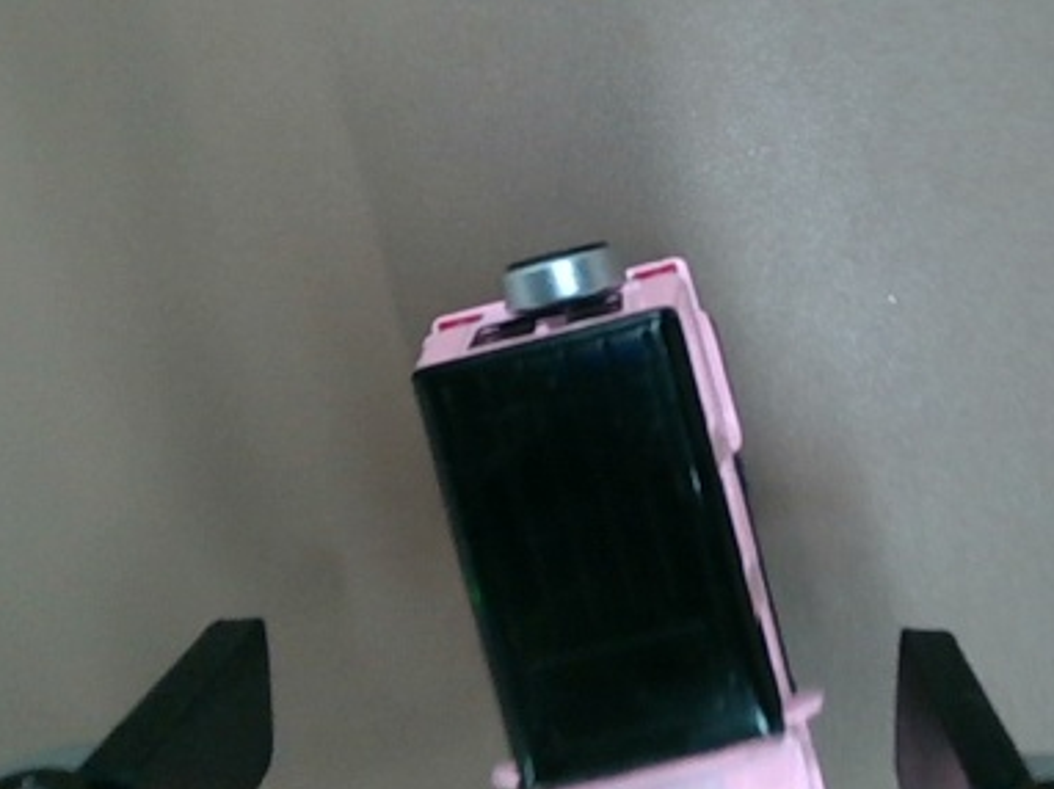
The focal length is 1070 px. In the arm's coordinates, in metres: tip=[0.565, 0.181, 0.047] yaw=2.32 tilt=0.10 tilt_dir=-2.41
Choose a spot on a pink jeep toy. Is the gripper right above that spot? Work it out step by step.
Pink jeep toy: pixel (616, 553)
Spot straight below the gripper: (593, 654)
Offset right in the image ~ 0.004 m
Offset up in the image ~ 0.016 m
Image right, in the arm's axes = (cos(yaw), sin(yaw)) = (cos(2.32), sin(2.32)) = (-0.681, 0.732)
Image up, in the arm's axes = (-sin(yaw), cos(yaw)) = (-0.732, -0.681)
Move = offset right * image right + offset up * image up = 0.004 * (-0.681, 0.732) + 0.016 * (-0.732, -0.681) = (-0.014, -0.008) m
Target = tip + move = (0.565, 0.181) + (-0.014, -0.008) = (0.551, 0.173) m
Length of the move = sqrt((-0.014)**2 + (-0.008)**2) = 0.016 m
Lined up (within 0.02 m)? 0.016 < 0.02, so yes
